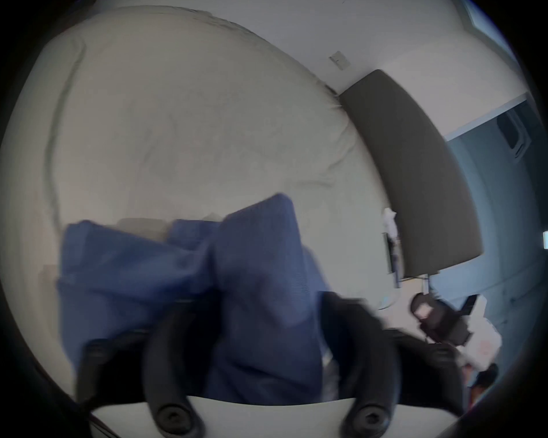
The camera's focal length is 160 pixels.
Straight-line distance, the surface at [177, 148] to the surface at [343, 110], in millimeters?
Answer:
Roughly 1145 mm in a straight line.
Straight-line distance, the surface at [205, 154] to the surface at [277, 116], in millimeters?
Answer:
Roughly 201 mm in a straight line.
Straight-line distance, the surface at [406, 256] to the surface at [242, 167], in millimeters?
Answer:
Roughly 923 mm in a straight line.
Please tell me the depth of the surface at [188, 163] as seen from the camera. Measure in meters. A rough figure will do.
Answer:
The camera is 0.15 m from the surface at [188, 163].
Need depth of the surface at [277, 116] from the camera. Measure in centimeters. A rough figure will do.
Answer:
Roughly 29 cm.
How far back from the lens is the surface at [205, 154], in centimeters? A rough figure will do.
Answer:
16 cm or so.
